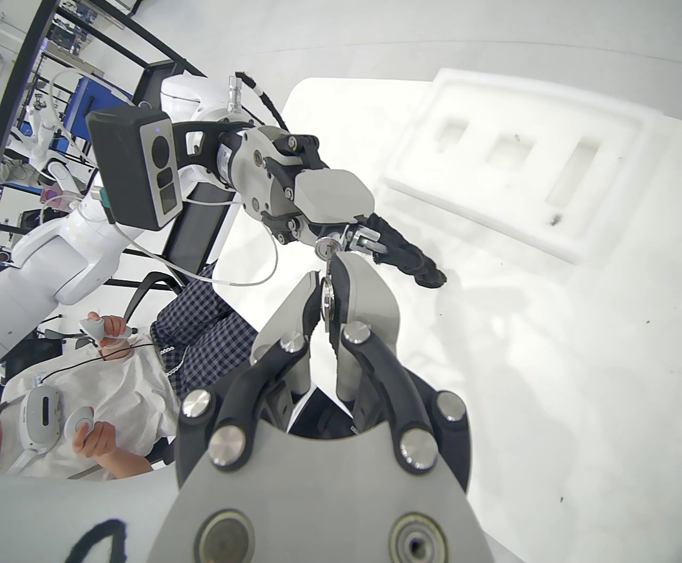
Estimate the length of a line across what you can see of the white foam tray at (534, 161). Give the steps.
Physical size ≈ 21.3 cm
Edges: (487, 226), (547, 82)
Size in pixels = √((547 - 487)² + (226 - 82)²) = 156 px
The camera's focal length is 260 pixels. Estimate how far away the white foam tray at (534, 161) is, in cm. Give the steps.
Depth = focal length × physical size / size in pixels = 260 × 21.3 / 156 = 35.5 cm
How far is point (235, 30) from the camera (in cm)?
203.6
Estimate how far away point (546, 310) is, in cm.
32.8
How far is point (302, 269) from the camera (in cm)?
54.7
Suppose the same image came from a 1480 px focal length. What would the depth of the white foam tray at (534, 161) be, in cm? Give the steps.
Depth = focal length × physical size / size in pixels = 1480 × 21.3 / 156 = 202.1 cm
